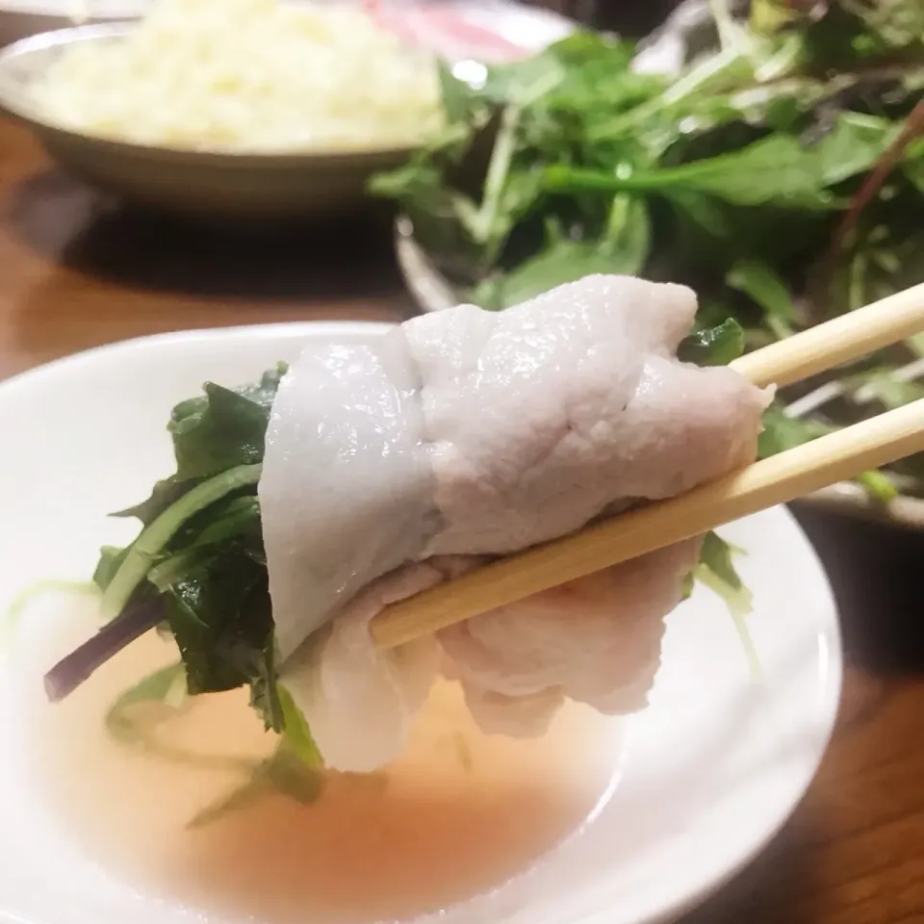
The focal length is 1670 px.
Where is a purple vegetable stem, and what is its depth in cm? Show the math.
Pixel: (101, 648)
Edge pixels: (45, 692), (160, 602)
Span in pixels = sqrt((160 - 45)^2 + (692 - 602)^2) = 146 px
Real span ≈ 1.9 cm
Distance from the camera = focal length * real span / span in pixels = 1670 * 1.9 / 146 = 21.7 cm
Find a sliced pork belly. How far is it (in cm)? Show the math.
Pixel: (487, 492)
Edge pixels: (283, 677), (695, 311)
Span in pixels = sqrt((695 - 283)^2 + (677 - 311)^2) = 551 px
Real span ≈ 6.8 cm
Distance from the camera = focal length * real span / span in pixels = 1670 * 6.8 / 551 = 20.6 cm
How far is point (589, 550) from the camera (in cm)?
20.7
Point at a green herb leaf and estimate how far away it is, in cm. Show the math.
Pixel: (222, 427)
Edge pixels: (173, 477), (285, 369)
Span in pixels = sqrt((285 - 173)^2 + (477 - 369)^2) = 156 px
Real span ≈ 2.0 cm
Distance from the camera = focal length * real span / span in pixels = 1670 * 2.0 / 156 = 21.4 cm
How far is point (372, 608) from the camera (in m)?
0.21
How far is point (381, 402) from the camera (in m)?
0.20
